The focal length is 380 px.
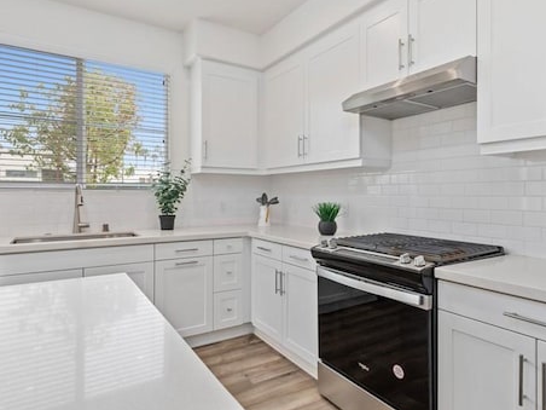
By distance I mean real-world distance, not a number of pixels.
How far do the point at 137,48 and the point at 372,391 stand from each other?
322cm

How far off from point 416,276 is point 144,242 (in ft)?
6.34

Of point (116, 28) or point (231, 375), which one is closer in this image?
point (231, 375)

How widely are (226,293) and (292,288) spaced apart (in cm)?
74

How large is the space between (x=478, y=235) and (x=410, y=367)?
2.89ft

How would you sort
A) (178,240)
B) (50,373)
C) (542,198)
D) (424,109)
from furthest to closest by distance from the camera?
(178,240) > (424,109) > (542,198) > (50,373)

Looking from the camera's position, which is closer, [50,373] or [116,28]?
[50,373]

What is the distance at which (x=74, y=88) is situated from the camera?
3126 millimetres

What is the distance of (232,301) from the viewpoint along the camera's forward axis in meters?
3.17

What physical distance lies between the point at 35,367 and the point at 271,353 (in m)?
2.36

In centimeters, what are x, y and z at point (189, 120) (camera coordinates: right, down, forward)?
(-80, -81, 359)

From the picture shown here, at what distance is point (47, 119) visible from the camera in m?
3.01

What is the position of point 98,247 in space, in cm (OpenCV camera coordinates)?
(-119, 29, 261)

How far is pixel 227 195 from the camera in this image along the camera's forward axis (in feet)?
12.4

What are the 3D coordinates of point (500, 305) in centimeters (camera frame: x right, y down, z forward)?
(86, 38, 141)

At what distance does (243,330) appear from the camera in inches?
130

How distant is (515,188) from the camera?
6.39 feet

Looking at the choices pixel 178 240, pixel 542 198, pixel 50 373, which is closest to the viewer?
pixel 50 373

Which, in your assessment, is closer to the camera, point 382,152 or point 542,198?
point 542,198

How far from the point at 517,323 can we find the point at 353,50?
1.90 m

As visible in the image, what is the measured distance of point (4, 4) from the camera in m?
2.83

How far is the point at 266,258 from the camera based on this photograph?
2941 mm

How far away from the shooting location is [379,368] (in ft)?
6.11
